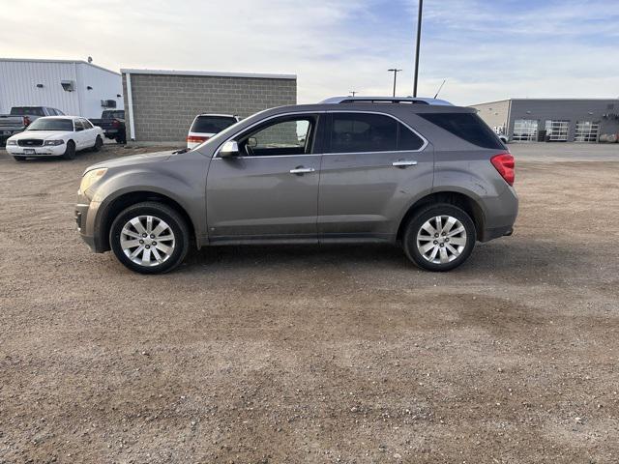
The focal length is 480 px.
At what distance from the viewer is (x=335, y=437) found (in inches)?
104

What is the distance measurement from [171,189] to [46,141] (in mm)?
14468

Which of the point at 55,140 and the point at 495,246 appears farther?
the point at 55,140

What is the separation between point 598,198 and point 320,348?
9940 millimetres

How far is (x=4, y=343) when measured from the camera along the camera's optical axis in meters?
3.65

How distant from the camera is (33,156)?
17.0 m

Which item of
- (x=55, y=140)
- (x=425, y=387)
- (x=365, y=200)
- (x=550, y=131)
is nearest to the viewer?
(x=425, y=387)

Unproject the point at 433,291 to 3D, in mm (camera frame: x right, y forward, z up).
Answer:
(1267, 4914, -606)

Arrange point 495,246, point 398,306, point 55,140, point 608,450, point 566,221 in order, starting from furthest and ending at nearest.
point 55,140 → point 566,221 → point 495,246 → point 398,306 → point 608,450

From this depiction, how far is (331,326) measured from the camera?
4.06m

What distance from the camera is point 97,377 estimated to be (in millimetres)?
3219

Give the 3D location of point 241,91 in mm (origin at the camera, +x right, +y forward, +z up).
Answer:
(-2966, 20969, 6120)

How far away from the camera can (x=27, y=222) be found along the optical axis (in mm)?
7867

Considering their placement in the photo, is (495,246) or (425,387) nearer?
(425,387)

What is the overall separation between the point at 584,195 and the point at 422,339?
9.64 metres

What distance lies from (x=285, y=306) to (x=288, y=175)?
4.89 ft

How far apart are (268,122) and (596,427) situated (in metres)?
4.03

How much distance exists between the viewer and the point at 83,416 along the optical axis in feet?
9.21

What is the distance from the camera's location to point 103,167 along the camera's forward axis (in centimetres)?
527

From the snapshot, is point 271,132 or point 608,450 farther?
point 271,132

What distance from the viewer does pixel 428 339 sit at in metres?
3.82

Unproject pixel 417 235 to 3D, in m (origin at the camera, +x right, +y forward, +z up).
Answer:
(1.21, 5.42, -0.04)

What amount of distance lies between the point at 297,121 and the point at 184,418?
357cm
